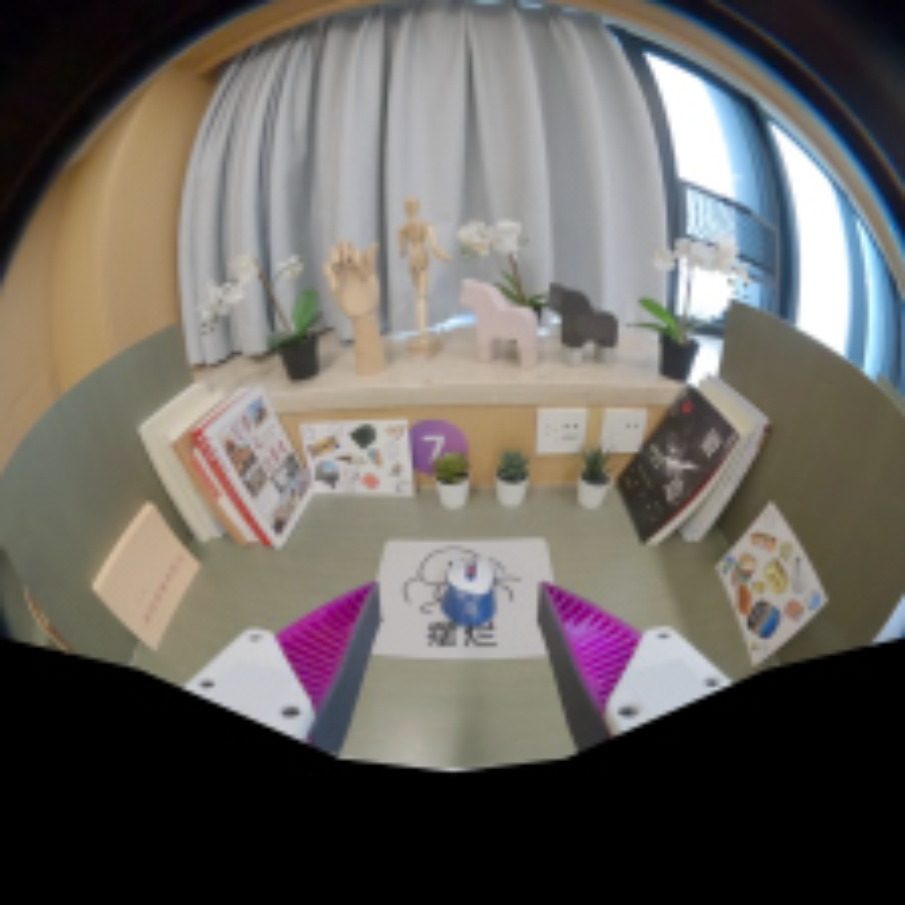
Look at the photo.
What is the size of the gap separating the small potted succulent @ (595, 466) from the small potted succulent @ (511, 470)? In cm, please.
9.1 centimeters.
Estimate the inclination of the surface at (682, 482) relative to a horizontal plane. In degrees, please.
64 deg.
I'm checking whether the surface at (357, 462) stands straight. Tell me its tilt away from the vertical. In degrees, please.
9 deg.
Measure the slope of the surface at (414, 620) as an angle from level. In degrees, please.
0 deg.
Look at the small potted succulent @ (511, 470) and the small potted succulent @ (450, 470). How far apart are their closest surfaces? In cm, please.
5.3 centimeters.
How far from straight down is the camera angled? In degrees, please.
57 deg.
